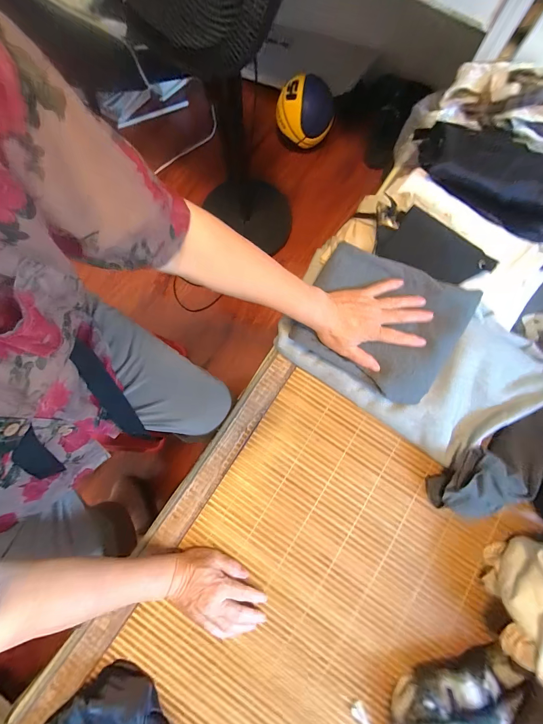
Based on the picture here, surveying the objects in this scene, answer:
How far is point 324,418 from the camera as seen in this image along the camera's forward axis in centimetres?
51.4

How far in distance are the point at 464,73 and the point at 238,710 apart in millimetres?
1133

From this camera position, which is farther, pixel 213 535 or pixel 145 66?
pixel 145 66

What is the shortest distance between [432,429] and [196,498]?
1.311 ft

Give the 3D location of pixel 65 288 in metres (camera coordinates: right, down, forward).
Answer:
(-0.175, -0.062, 0.247)

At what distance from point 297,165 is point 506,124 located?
881mm

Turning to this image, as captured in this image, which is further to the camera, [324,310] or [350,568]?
[350,568]

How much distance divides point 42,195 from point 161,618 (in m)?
0.565

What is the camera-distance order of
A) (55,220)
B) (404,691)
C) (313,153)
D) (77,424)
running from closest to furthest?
(55,220) < (77,424) < (404,691) < (313,153)

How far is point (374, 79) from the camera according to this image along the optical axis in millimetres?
1116

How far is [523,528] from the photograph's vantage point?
18.91 inches

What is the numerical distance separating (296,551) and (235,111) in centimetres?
150.7

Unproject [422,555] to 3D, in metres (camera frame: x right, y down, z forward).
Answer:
(0.247, 0.317, 0.476)

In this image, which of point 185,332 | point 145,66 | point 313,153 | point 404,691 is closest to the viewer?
point 404,691

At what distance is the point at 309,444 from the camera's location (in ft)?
1.650

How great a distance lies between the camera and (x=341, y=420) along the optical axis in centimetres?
51.5

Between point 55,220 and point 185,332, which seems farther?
point 185,332

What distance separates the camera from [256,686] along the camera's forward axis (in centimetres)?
43.5

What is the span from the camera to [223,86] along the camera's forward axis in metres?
1.110

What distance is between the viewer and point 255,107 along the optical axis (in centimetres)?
115.5

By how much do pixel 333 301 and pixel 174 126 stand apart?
135.8 cm

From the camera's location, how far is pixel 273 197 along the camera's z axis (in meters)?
1.212

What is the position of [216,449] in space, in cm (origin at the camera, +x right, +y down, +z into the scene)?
(-9.4, 15.0, 49.8)
